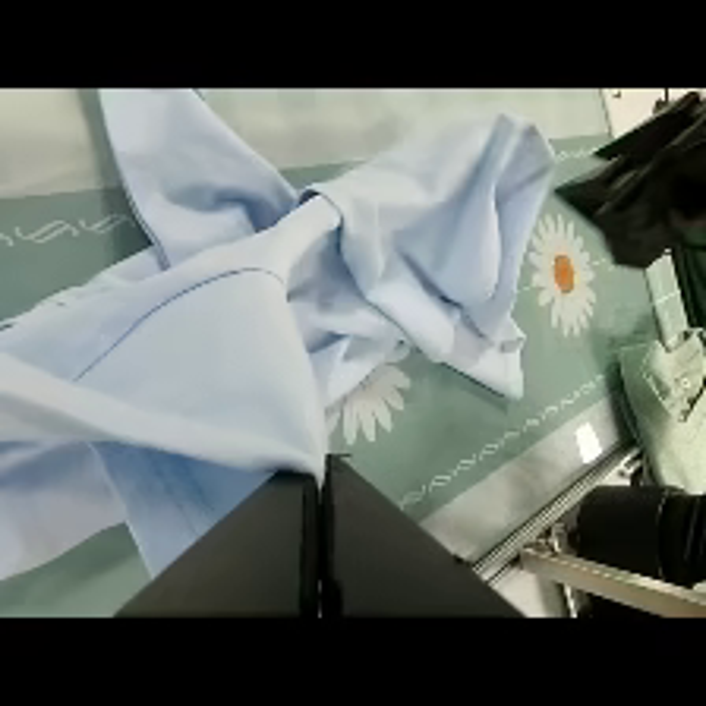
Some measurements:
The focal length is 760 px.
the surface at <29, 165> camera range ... 38 centimetres
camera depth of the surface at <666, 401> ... 77 centimetres
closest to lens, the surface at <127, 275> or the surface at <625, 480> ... the surface at <127, 275>
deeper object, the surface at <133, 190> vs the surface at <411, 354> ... the surface at <411, 354>
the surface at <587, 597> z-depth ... 64 centimetres
